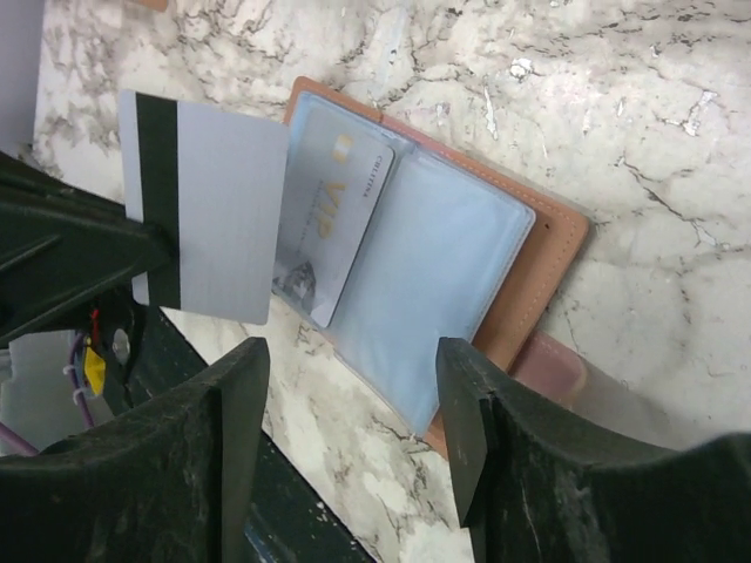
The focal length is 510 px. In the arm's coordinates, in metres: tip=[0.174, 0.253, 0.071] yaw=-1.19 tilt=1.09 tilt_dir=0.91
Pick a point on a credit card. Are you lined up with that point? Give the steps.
Credit card: at (340, 163)
Spot straight below the gripper: (468, 331)
Gap right in the image ≈ -0.053 m
Gap up in the image ≈ 0.070 m
Image right, in the arm's axes = (cos(yaw), sin(yaw)) = (cos(-1.19), sin(-1.19)) = (0.372, -0.928)
Image up, in the arm's axes = (-sin(yaw), cos(yaw)) = (0.928, 0.372)
Move = gap right * image right + gap up * image up = -0.053 * (0.372, -0.928) + 0.070 * (0.928, 0.372) = (0.045, 0.075) m
New position = tip + move = (0.174, 0.253) + (0.045, 0.075) = (0.219, 0.328) m
Distance to move = sqrt(0.045^2 + 0.075^2) = 0.087 m
Lined up (within 0.02 m)? 0.087 >= 0.02, so no
